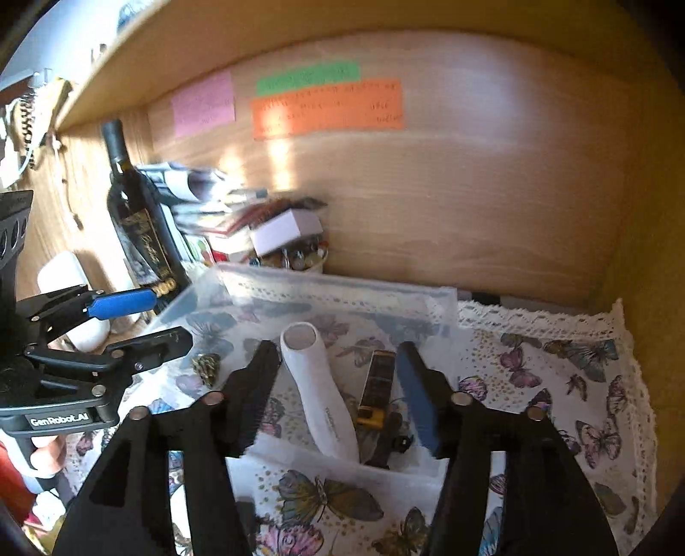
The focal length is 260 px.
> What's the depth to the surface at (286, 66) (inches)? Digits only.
9.8
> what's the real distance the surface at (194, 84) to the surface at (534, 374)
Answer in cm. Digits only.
59.4
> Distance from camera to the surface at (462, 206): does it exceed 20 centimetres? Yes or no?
Yes
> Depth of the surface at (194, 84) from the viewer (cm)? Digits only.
28.7
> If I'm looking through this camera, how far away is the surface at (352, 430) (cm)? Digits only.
17.1
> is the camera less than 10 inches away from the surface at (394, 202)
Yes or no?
No
